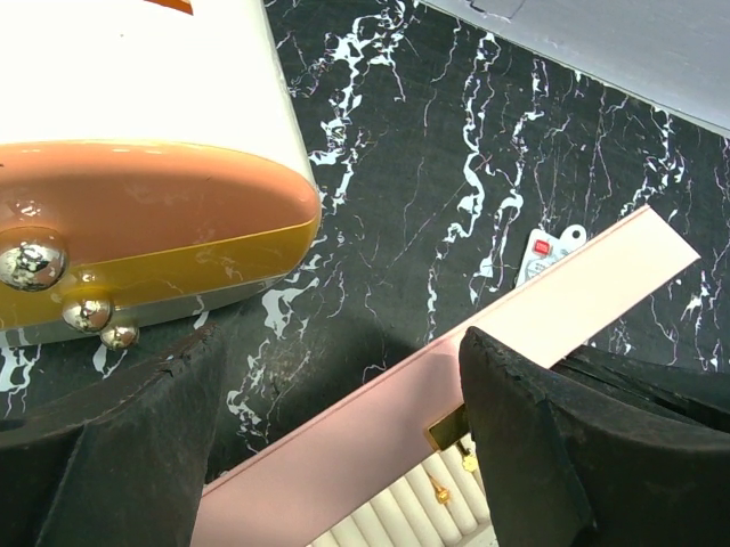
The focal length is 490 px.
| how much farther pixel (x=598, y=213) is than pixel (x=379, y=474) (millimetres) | 349 |
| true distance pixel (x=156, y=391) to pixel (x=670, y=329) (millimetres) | 509 |
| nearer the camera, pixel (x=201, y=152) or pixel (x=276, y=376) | pixel (x=201, y=152) |
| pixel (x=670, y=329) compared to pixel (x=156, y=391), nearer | pixel (x=156, y=391) |
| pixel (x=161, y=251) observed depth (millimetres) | 205 |
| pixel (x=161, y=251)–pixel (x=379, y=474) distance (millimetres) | 129 |
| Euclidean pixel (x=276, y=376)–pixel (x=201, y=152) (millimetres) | 247 |
